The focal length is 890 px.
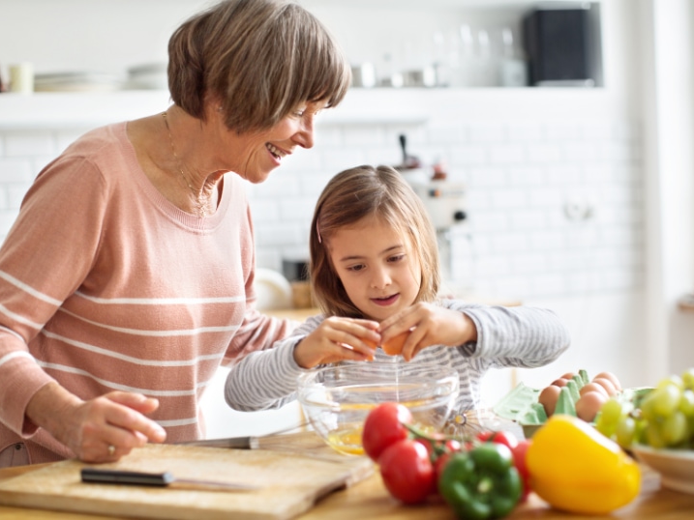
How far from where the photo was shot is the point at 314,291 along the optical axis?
217 cm

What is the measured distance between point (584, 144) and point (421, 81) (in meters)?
0.94

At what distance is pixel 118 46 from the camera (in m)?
3.91

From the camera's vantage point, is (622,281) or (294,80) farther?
(622,281)

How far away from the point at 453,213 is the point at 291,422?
117 cm

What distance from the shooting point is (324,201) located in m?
2.05

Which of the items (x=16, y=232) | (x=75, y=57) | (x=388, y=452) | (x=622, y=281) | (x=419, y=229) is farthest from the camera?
(x=622, y=281)

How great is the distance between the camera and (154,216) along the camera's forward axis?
1719mm

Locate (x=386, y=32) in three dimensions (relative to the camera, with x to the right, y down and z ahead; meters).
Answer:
(0.19, -1.11, 4.31)

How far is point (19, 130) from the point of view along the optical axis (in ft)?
12.0

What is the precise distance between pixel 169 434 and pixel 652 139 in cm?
345

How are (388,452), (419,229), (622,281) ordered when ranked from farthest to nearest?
(622,281) → (419,229) → (388,452)

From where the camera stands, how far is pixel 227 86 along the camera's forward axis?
1.64 m

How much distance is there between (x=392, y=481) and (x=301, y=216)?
2979 millimetres

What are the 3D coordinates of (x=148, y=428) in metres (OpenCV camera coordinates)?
(-0.29, 0.24, 1.29)

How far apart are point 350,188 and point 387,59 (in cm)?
238

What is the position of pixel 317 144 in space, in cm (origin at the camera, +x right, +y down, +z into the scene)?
(-13, -53, 406)

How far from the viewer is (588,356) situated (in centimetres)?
451

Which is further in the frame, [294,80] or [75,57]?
[75,57]

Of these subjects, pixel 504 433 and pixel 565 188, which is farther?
pixel 565 188

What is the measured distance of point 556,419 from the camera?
1.10m

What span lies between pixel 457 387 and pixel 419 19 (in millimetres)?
3279

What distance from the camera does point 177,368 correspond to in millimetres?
1760
